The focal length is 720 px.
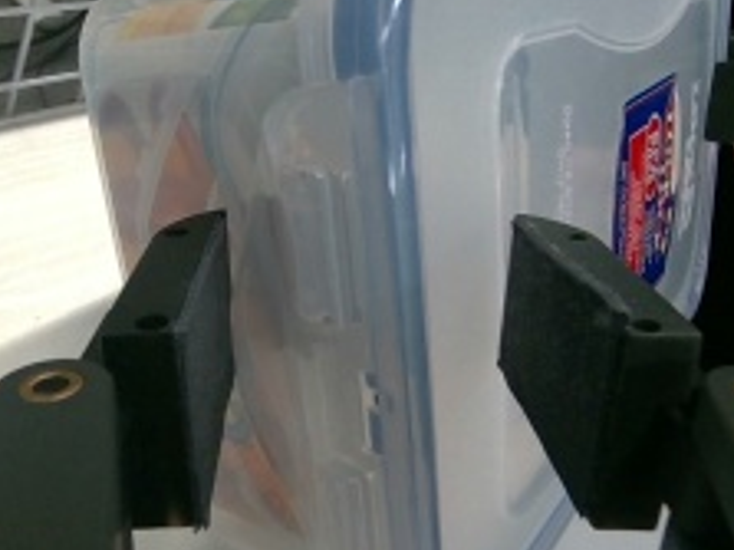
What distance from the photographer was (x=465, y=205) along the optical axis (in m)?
0.13

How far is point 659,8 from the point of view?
20.8 cm

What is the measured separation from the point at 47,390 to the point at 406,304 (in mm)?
51

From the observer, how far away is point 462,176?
4.89 inches

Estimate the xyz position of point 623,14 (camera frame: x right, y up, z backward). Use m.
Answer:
(0.066, 0.067, -0.190)

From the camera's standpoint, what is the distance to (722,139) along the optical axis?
215mm

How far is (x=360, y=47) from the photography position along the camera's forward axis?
0.10 m

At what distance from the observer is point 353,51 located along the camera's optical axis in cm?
9.9

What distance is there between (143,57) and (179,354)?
9.3 centimetres

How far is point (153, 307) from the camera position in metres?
0.09

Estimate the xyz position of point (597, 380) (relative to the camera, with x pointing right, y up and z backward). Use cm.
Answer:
(2.7, -1.2, -8.6)

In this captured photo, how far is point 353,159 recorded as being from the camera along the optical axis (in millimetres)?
102

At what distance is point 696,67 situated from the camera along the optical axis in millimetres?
236

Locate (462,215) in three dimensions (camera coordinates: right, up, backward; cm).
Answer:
(1.6, 1.0, -12.5)
